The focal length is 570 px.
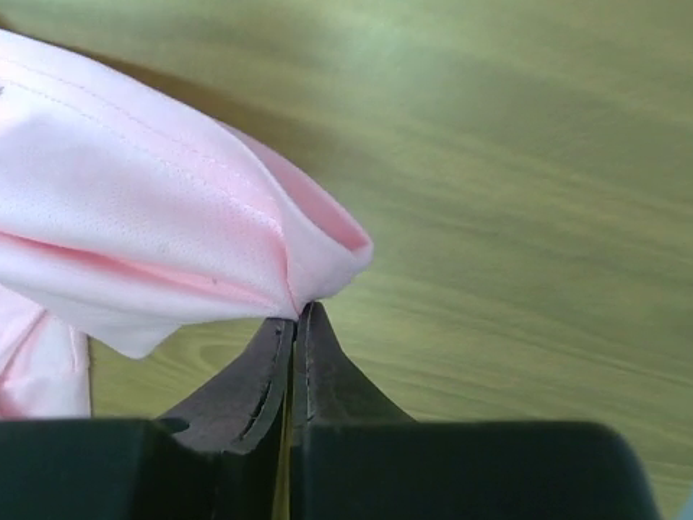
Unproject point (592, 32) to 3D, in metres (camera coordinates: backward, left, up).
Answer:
(-0.227, -0.098, 0.091)

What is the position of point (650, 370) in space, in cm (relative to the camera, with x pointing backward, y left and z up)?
(-28.7, -14.9, -5.4)

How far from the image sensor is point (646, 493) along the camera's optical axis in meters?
0.033

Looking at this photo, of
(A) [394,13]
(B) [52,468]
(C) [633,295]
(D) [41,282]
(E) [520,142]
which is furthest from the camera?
(C) [633,295]

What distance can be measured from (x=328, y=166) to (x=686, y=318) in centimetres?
18.6

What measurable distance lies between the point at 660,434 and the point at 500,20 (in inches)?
8.80

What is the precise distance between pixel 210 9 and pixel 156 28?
22 millimetres

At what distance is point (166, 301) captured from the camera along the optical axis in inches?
7.23

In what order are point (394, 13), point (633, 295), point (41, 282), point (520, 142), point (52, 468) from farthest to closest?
point (633, 295)
point (520, 142)
point (394, 13)
point (41, 282)
point (52, 468)

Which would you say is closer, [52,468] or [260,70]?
[52,468]

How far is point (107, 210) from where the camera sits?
0.185m

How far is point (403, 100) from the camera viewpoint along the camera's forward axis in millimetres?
230

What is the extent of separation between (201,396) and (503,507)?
6.4 cm

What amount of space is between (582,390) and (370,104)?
17.6 cm

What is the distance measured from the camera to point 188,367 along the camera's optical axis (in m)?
0.264

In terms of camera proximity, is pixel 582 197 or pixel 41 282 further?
pixel 582 197

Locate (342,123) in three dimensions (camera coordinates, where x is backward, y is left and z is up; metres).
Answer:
(-0.231, 0.002, 0.056)

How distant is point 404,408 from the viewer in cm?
28.2

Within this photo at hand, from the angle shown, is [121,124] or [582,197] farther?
[582,197]

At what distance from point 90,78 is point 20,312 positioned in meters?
0.108

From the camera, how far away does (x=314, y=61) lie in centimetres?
22.1

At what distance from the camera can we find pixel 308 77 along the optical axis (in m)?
0.223

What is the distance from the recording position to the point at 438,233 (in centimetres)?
25.1
